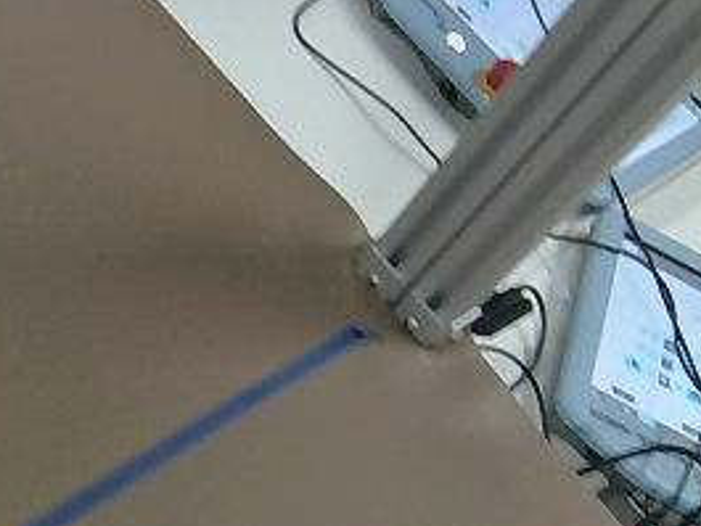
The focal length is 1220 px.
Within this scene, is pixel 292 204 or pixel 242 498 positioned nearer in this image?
pixel 242 498

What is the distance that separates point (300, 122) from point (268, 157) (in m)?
0.192

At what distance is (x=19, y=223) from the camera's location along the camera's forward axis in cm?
61.5

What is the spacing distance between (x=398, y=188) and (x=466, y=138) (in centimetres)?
30.0

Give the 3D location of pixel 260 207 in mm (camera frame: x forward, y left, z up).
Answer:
(694, 51, 31)

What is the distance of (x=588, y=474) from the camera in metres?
0.813

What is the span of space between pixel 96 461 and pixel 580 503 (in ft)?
0.883

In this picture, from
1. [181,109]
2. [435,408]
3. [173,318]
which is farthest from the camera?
[181,109]

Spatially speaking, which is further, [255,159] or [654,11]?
[255,159]

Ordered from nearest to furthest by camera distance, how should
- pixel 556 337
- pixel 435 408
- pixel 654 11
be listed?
pixel 654 11, pixel 435 408, pixel 556 337

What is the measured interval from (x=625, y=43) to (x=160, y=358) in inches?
10.17

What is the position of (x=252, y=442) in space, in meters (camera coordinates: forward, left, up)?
(0.600, 0.048, -0.089)

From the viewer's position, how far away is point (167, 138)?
0.694 m

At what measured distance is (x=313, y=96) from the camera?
931mm

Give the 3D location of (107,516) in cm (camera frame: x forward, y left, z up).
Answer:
(54.1, 11.0, -11.5)

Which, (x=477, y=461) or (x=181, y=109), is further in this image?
(x=181, y=109)

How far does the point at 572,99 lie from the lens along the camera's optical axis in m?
0.568

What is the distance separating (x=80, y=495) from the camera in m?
0.542

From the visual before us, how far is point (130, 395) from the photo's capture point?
1.919 feet

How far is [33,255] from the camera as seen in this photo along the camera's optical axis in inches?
23.90

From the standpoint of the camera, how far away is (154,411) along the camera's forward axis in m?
0.585

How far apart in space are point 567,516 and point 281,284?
19.6 centimetres

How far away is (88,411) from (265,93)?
1.309 feet
